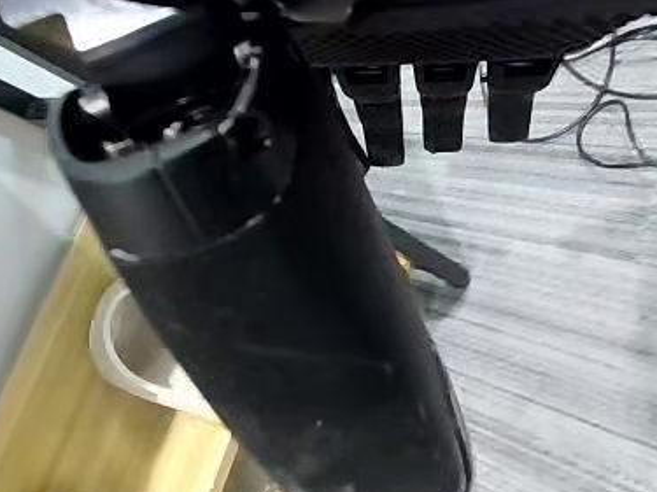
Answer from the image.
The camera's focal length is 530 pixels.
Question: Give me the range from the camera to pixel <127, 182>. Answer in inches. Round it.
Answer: The depth is 2 in.

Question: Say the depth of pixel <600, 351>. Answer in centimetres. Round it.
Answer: I'd say 59 cm.

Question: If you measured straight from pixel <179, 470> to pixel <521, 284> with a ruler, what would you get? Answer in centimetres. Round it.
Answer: ~43 cm

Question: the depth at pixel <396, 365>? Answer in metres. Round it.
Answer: It's about 0.08 m away.

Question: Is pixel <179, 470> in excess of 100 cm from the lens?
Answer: no

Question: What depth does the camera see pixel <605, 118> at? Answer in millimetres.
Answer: Somewhere near 653 mm.

